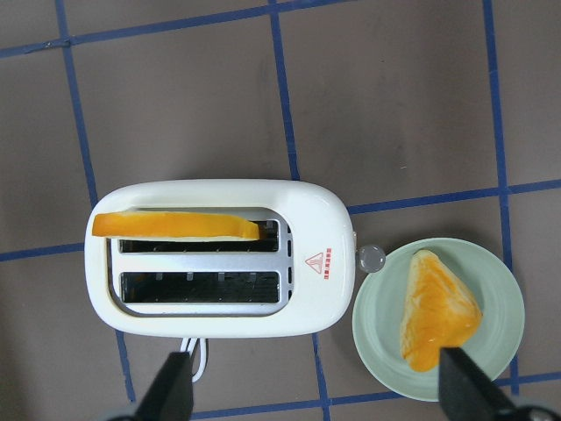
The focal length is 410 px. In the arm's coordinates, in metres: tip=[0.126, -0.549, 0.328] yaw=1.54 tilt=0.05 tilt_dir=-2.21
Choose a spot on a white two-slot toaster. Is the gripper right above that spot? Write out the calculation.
White two-slot toaster: pixel (283, 284)
Spot straight below the gripper: (306, 271)
Gap right in the picture ≈ -0.019 m
Gap up in the picture ≈ -0.012 m
Picture right, in the arm's axes = (cos(yaw), sin(yaw)) = (cos(1.54), sin(1.54)) = (0.031, 1.000)
Picture up, in the arm's axes = (-sin(yaw), cos(yaw)) = (-1.000, 0.031)
Move = gap right × picture right + gap up × picture up = -0.019 × (0.031, 1.000) + (-0.012) × (-1.000, 0.031) = (0.011, -0.019) m
Goal = tip + move = (0.126, -0.549) + (0.011, -0.019) = (0.137, -0.568) m
Distance to move = √(0.011² + (-0.019)²) = 0.022 m
Lined up (within 0.02 m)? 0.022 ≥ 0.02, so no
